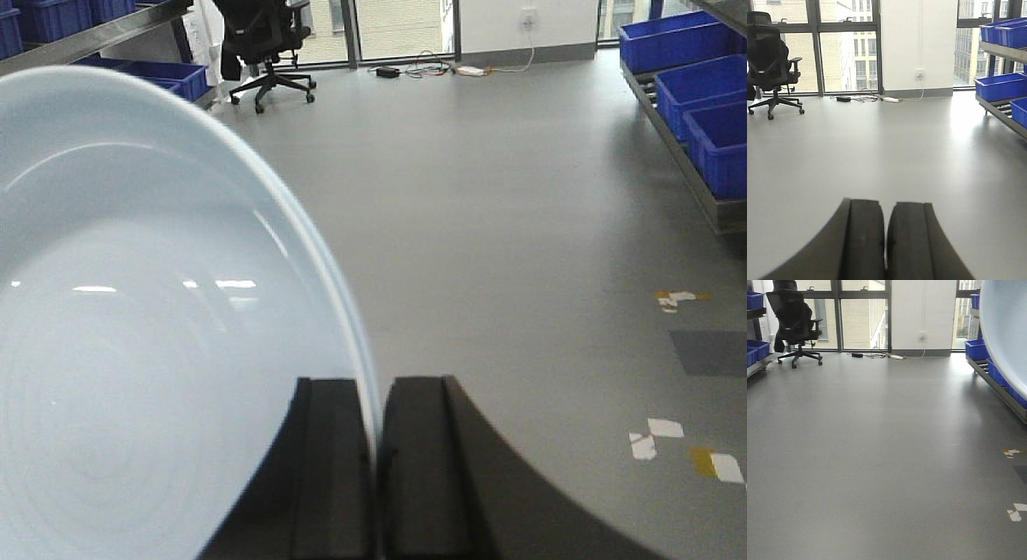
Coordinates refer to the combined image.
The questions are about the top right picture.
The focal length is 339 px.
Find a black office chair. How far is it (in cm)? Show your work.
Pixel: (770, 62)
Endpoints: (748, 67), (801, 59)
Span in pixels = √((801 − 748)² + (67 − 59)²) = 54 px
Real span ≈ 57.6 cm
Depth = focal length × real span ÷ span in pixels = 339 × 57.6 ÷ 54 = 361.6 cm
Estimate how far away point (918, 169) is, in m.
2.388
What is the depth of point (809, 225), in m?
1.772
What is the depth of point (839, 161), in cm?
257.0
